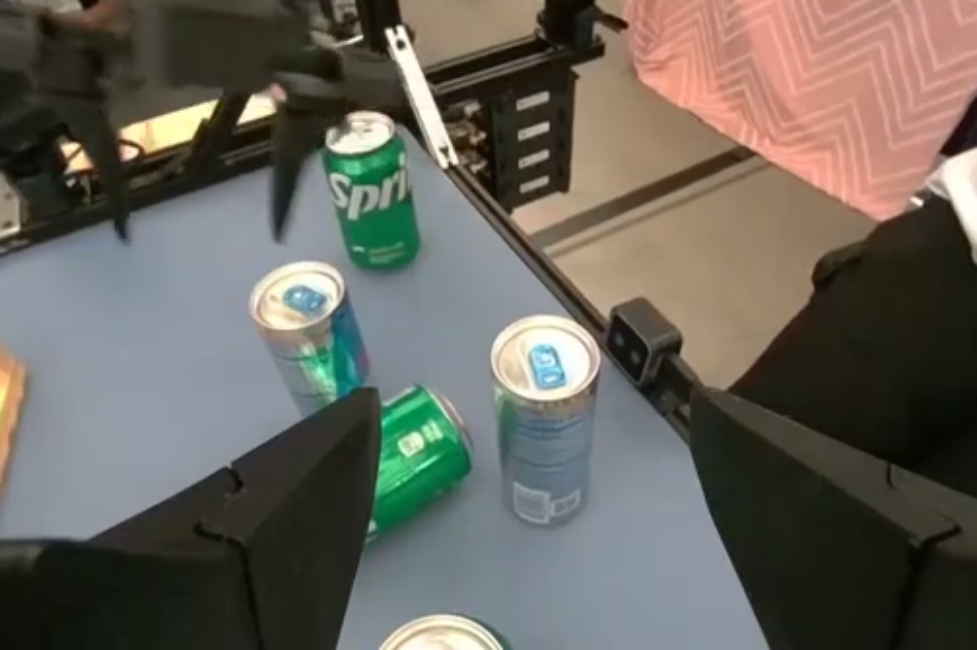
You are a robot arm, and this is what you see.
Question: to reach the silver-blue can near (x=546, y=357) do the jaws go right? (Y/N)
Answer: Y.

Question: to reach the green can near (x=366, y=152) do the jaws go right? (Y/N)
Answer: N.

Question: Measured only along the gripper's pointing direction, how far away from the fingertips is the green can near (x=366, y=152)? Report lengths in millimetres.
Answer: 378 millimetres.

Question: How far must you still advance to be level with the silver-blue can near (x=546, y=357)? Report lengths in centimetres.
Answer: 18.5 centimetres.

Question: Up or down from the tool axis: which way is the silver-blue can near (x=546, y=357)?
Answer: Down.

